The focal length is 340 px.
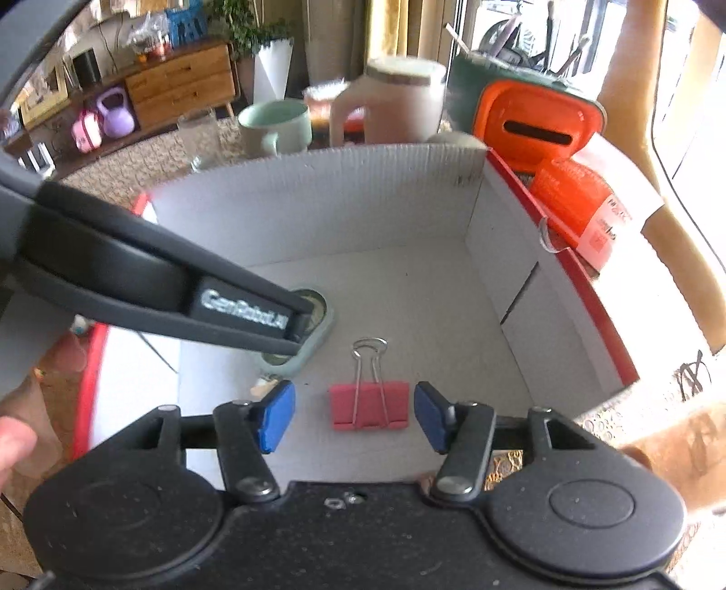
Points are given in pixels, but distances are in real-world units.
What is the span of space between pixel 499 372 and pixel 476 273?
9.2cm

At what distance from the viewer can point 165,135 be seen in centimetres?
47.3

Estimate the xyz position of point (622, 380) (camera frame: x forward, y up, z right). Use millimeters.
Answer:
(128, -35, 132)

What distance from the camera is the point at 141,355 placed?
17.9 centimetres

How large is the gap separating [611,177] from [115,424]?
1.505 ft

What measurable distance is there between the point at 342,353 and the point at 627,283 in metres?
0.323

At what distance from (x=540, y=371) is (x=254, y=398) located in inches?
7.80

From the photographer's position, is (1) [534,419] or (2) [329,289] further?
(2) [329,289]

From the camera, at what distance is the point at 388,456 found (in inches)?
8.04

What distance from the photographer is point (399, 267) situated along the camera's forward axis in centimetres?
29.0

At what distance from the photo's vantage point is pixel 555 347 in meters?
0.186

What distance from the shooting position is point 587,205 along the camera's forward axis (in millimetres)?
274

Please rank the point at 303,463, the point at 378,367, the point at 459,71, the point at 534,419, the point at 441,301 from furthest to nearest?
the point at 459,71, the point at 441,301, the point at 378,367, the point at 303,463, the point at 534,419

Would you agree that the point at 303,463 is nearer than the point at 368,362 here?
Yes

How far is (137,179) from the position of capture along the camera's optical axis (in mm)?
393

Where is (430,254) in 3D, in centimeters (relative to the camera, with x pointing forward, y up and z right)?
(29.8, 5.0, 6.6)

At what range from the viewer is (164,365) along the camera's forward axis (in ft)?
0.690

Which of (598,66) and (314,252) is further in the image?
(598,66)

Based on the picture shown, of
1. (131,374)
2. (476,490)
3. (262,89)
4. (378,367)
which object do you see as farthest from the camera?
(262,89)

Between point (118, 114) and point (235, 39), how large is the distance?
0.625 m

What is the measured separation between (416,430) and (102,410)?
0.188 metres

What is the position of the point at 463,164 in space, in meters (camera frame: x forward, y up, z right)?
(0.239, 0.114, 0.082)

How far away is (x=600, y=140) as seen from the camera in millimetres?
272
